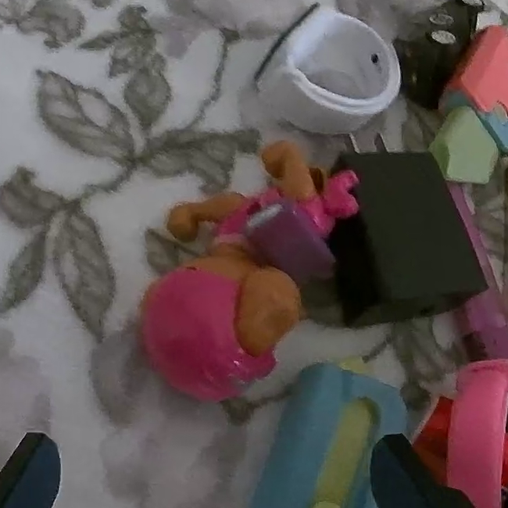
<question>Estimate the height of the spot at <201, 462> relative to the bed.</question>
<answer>about 0 millimeters</answer>
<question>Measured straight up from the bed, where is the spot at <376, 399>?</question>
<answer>about 17 millimeters</answer>
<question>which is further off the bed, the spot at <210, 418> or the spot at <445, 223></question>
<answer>the spot at <445, 223></answer>
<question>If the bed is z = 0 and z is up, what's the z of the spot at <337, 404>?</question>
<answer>about 16 millimeters</answer>
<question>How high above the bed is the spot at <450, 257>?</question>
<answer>about 28 millimeters</answer>
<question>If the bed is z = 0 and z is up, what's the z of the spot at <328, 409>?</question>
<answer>about 16 millimeters</answer>
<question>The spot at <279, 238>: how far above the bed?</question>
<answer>about 31 millimeters</answer>
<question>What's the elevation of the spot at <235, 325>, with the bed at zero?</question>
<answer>about 34 millimeters</answer>
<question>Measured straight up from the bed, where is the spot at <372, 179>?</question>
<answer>about 26 millimeters</answer>
